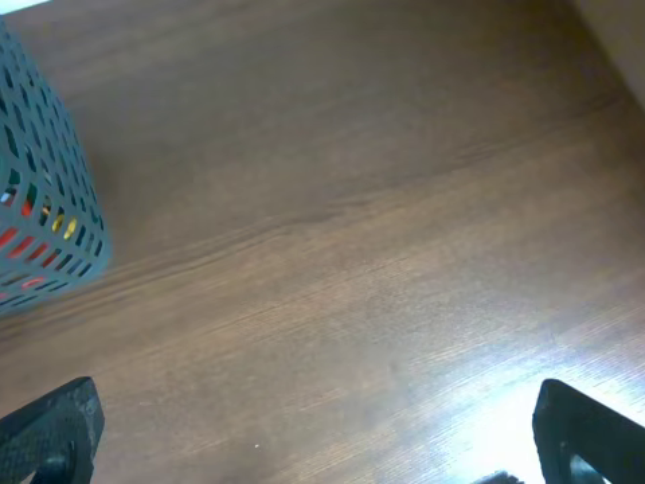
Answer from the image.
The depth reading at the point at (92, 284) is 47.2 centimeters.
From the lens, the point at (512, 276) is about 48.8 centimeters away.
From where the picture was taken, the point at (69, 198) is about 36.4 centimeters away.
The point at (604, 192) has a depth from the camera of 52.0 centimeters.
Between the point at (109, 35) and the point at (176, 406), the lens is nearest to the point at (176, 406).
